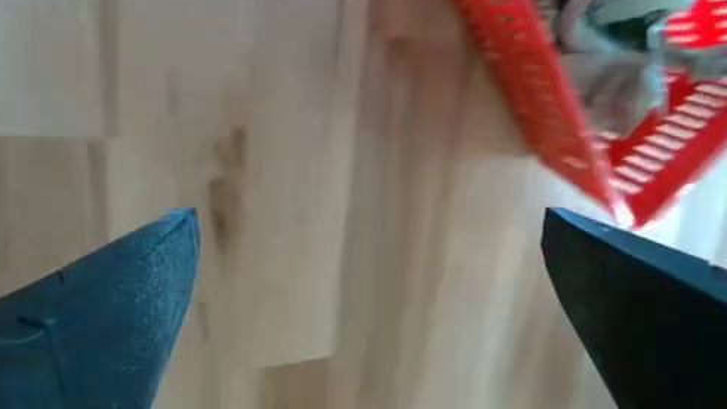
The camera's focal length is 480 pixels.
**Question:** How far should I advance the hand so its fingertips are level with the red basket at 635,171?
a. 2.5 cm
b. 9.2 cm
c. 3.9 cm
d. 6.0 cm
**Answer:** b

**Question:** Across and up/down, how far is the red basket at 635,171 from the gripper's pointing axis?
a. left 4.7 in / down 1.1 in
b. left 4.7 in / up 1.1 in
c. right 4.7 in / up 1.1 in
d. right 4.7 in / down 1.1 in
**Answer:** d

